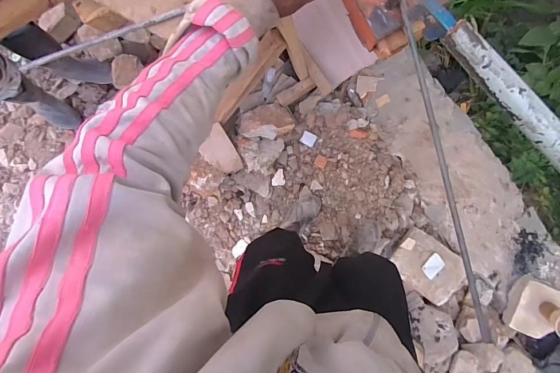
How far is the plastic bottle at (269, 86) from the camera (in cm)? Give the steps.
Edges: (275, 68), (263, 100)
Real size ≈ 14.2 cm
Size in pixels = √((275 - 263)² + (100 - 68)²) = 34 px
Focal length ≈ 330 px
Distance = focal length · real size / size in pixels = 330 · 14.2 / 34 = 137.8 cm
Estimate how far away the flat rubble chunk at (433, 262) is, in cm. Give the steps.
Edges: (402, 239), (465, 285)
Real size ≈ 30.5 cm
Size in pixels = √((465 - 402)² + (285 - 239)²) = 78 px
Distance = focal length · real size / size in pixels = 330 · 30.5 / 78 = 129.0 cm
